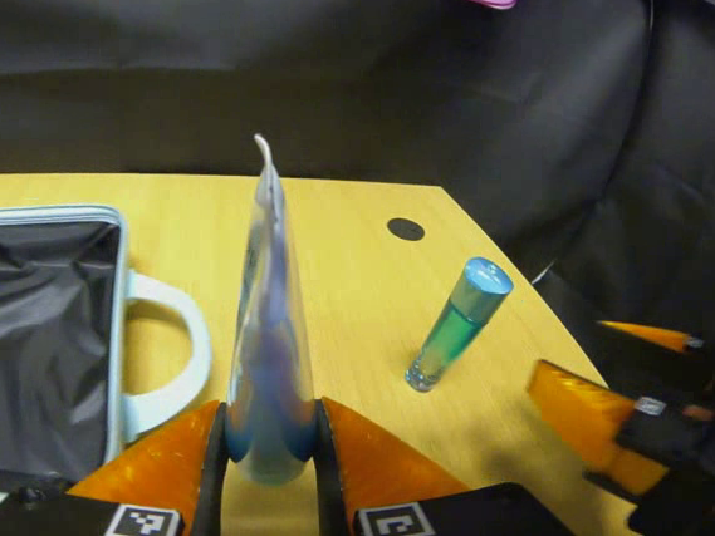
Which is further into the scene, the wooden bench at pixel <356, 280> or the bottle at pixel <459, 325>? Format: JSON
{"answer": "wooden bench"}
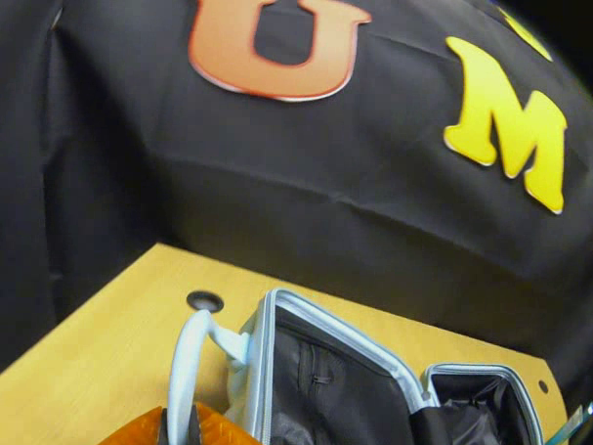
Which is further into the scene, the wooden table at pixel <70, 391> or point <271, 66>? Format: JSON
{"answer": "point <271, 66>"}
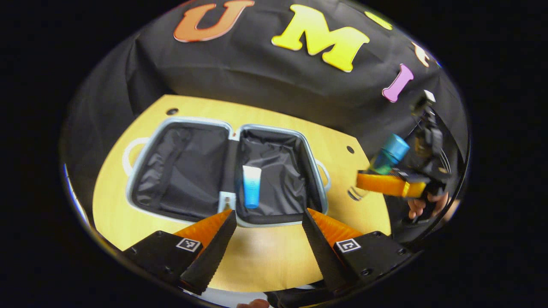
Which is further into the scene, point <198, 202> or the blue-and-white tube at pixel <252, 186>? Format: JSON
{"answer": "blue-and-white tube at pixel <252, 186>"}
